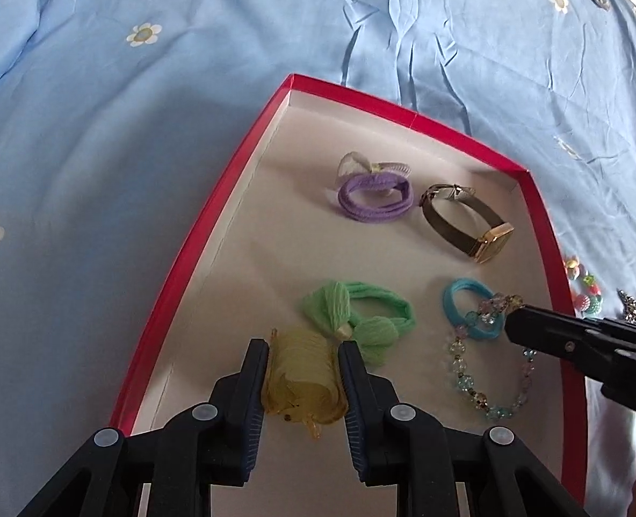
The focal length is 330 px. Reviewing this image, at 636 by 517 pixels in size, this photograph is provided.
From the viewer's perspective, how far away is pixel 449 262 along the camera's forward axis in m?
0.185

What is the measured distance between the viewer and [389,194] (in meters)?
0.195

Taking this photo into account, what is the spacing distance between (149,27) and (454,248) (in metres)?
0.420

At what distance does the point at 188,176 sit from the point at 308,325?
0.125 m

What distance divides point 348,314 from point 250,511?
0.290ft

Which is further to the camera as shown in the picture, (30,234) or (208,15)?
(208,15)

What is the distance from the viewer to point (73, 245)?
0.151 meters

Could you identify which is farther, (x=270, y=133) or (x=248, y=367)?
(x=270, y=133)

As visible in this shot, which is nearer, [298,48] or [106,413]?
[106,413]

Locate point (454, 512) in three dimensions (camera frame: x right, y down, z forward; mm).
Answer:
(26, 47, 44)

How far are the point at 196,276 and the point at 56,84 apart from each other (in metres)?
0.330

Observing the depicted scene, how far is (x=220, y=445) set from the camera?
68mm

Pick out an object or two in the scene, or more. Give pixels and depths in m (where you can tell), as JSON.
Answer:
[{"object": "pastel bead bracelet", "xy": [588, 285]}, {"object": "red-rimmed tray", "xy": [206, 231], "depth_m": 0.133}, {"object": "blue hair tie", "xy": [466, 311]}, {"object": "green hair tie", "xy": [355, 317]}, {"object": "gold watch", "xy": [469, 228]}, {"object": "clear glass bead bracelet", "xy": [489, 375]}]

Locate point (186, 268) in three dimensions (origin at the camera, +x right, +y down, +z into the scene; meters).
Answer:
(-0.050, 0.004, 0.120)

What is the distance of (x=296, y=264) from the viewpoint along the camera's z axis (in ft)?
0.521

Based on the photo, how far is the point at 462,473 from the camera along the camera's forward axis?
0.204 feet

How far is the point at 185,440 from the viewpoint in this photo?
63mm

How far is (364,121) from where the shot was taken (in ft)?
0.767
